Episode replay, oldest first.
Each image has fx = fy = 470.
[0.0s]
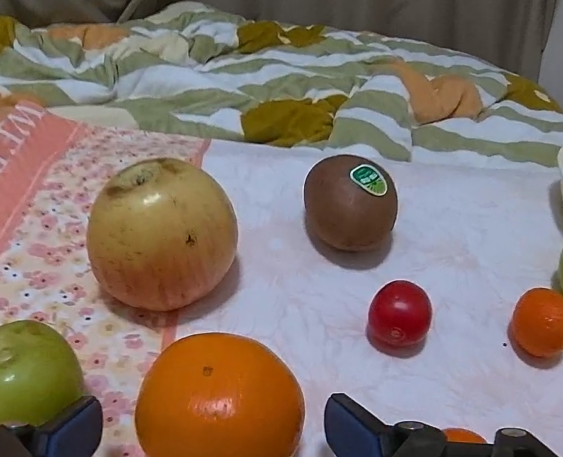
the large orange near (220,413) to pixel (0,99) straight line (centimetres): 81
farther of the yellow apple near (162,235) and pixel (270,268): pixel (270,268)
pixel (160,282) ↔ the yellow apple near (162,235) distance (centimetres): 2
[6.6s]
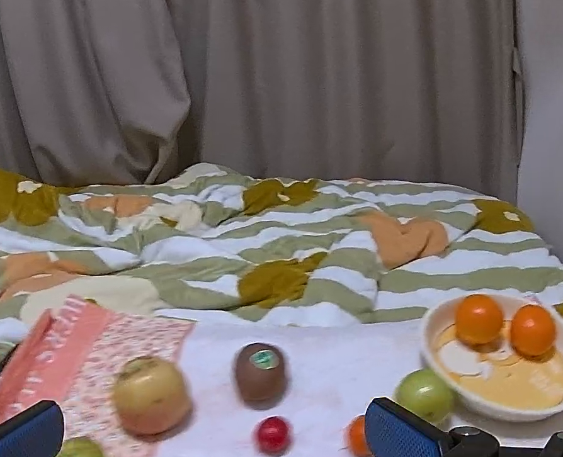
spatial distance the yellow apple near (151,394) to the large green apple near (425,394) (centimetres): 24
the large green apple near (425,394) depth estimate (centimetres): 38
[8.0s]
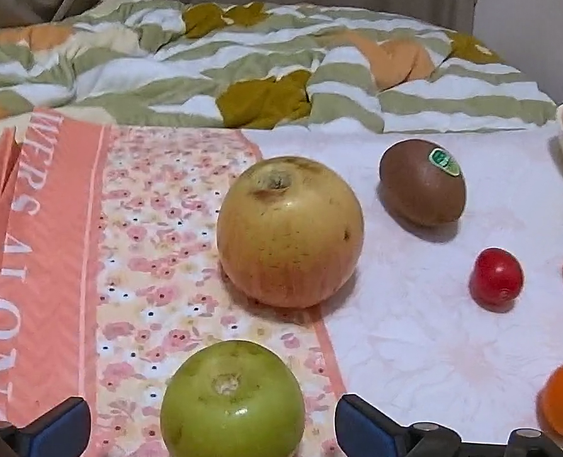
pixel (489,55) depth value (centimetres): 109
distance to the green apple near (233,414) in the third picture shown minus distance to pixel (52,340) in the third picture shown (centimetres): -6
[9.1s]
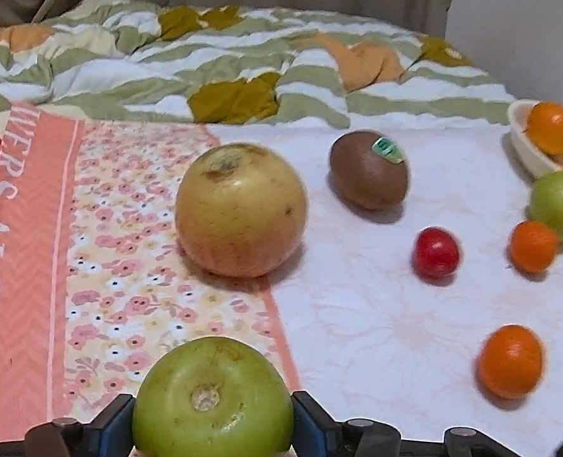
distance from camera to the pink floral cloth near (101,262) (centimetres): 25
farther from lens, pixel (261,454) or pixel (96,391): pixel (96,391)
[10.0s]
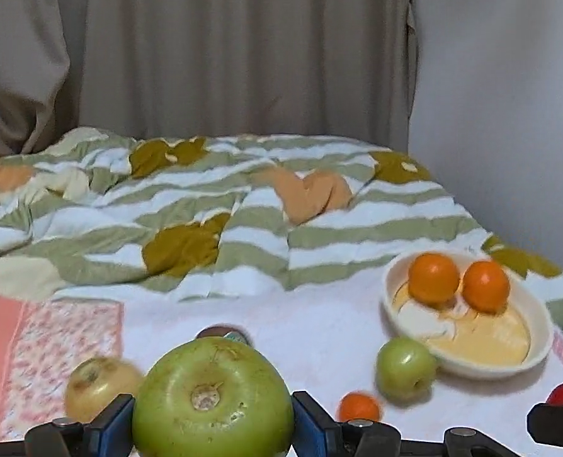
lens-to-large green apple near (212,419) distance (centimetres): 12
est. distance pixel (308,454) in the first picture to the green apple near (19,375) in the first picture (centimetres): 11
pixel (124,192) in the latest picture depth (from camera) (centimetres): 111
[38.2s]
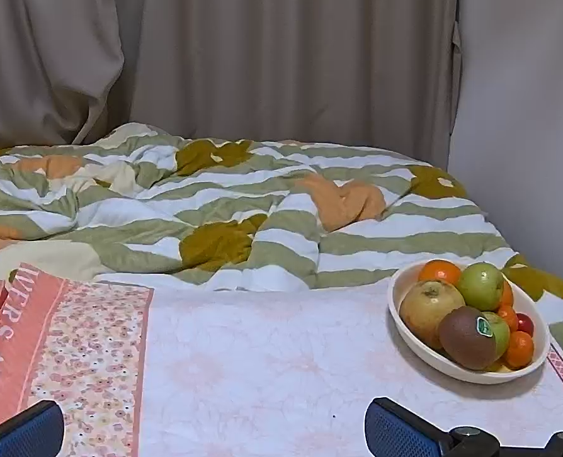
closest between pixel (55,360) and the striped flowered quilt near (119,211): pixel (55,360)
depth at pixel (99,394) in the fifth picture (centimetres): 30
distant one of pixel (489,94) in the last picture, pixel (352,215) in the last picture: pixel (489,94) in the last picture
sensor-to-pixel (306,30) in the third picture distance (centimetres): 103
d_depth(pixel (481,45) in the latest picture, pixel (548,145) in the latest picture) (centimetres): 23
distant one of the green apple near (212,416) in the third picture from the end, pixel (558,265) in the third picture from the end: pixel (558,265) in the third picture from the end
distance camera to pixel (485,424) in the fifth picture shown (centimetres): 37
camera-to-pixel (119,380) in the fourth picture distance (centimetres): 20
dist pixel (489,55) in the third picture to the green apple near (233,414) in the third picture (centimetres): 122
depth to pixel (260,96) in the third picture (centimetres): 74
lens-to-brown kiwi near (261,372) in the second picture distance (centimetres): 42
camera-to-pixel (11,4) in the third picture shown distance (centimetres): 101
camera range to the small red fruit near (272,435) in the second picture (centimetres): 36
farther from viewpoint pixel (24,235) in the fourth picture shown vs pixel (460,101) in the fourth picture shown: pixel (460,101) in the fourth picture shown
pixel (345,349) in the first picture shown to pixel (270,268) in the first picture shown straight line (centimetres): 6
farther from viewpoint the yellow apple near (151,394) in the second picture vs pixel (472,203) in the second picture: pixel (472,203) in the second picture
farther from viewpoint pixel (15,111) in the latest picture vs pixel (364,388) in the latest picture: pixel (15,111) in the latest picture
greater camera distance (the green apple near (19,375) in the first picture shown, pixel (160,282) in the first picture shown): pixel (160,282) in the first picture shown
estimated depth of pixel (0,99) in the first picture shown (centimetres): 72
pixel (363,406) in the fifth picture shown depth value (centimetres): 34
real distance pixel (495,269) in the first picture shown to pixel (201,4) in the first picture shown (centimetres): 122
